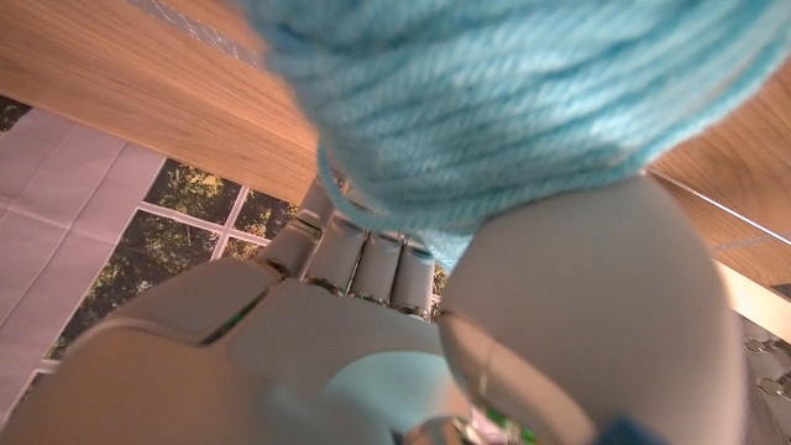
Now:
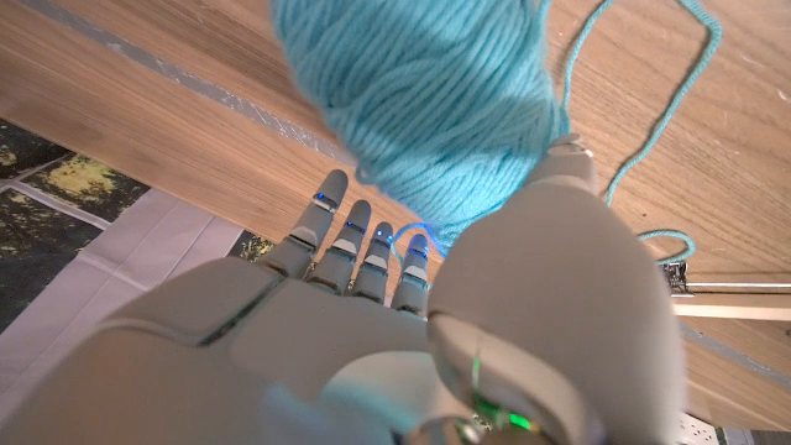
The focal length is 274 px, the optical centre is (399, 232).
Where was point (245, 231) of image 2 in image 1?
[169, 159]
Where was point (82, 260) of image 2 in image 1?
out of view
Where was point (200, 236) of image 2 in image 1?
[114, 165]
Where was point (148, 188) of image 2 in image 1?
[29, 108]
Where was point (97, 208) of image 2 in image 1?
out of view
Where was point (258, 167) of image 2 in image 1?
[171, 79]
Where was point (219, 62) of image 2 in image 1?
out of view
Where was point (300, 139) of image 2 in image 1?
[215, 43]
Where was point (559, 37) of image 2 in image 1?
out of view
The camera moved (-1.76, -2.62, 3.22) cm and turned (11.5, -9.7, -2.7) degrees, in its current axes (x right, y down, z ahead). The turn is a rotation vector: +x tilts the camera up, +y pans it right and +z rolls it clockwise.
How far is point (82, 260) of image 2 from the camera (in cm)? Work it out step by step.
Match in image 1: out of view, so can't triangulate
Estimated depth ~ 37.8 cm
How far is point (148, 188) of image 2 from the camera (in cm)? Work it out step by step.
Match in image 1: (29, 108)
Lens distortion: small, but non-square pixels can throw off triangulation
Estimated depth ~ 44.7 cm
